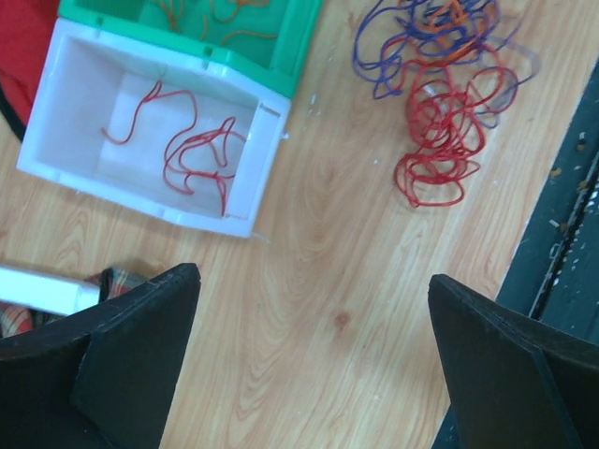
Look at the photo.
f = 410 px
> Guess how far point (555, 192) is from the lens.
337 mm
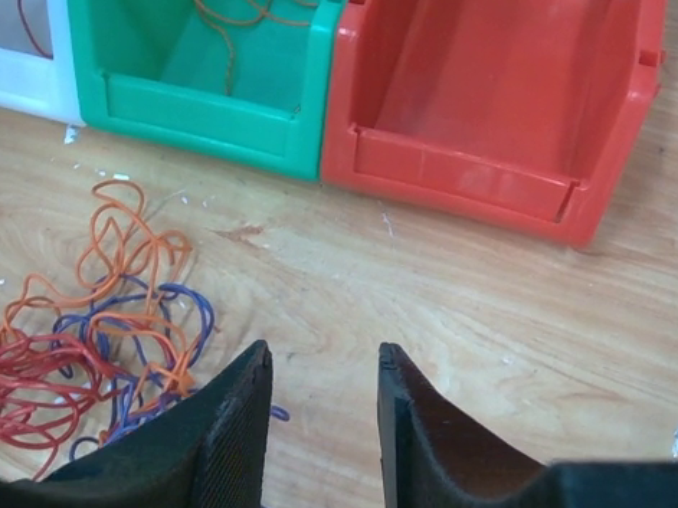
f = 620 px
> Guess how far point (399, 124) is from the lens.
313 mm
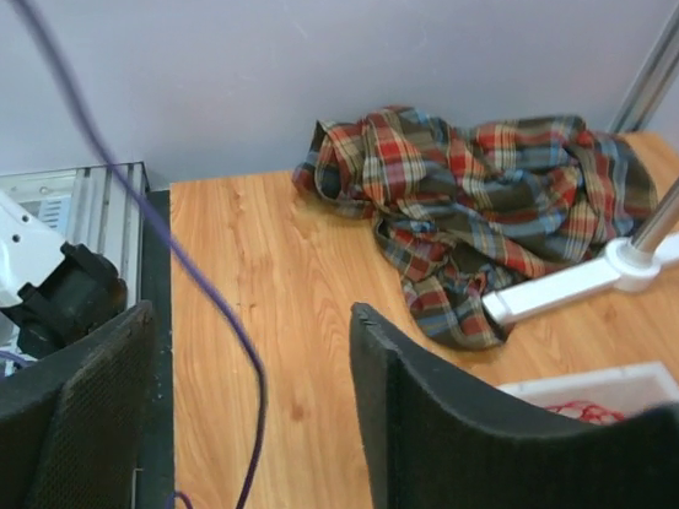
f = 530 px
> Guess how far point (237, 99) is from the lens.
667 mm
